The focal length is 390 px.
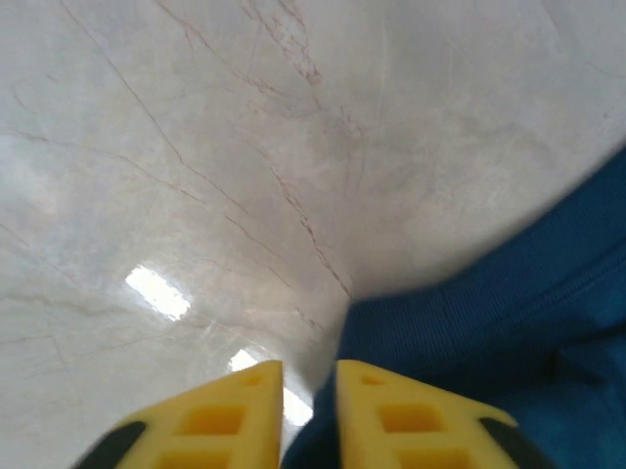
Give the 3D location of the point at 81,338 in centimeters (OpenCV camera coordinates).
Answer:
(-7.2, 3.3, 12.1)

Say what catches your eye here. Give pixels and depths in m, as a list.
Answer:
- navy cloth [509,322]: 0.101 m

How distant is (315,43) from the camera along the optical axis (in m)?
0.095

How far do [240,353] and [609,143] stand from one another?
118 mm

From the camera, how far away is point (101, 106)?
0.331ft

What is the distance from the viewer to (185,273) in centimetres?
11.3

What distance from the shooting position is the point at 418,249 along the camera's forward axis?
0.108m

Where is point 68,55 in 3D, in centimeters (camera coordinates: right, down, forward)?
(-6.1, -4.6, 9.8)

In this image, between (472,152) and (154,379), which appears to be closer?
(472,152)

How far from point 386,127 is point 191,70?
52 mm

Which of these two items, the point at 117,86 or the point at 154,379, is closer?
the point at 117,86

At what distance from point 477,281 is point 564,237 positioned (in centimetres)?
2.5

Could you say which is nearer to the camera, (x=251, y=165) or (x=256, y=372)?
(x=256, y=372)

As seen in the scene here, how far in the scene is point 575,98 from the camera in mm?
95

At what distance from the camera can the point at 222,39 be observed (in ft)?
0.312

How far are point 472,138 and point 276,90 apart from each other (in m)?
0.052

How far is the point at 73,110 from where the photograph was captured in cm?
10.2

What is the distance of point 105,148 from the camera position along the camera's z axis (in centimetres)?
10.4
